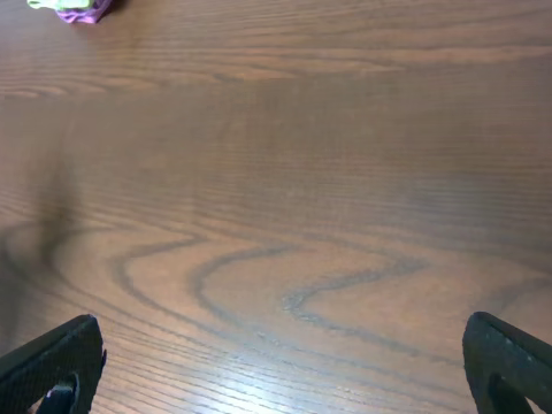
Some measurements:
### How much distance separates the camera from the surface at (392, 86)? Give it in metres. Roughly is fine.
0.34 m.

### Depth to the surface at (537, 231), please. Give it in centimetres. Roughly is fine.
26 cm.

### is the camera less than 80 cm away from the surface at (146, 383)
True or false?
True.

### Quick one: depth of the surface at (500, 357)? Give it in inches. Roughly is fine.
3 in.

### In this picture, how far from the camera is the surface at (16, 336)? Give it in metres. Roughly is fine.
0.40 m.

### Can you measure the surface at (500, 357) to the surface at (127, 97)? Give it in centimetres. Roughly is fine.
48 cm.

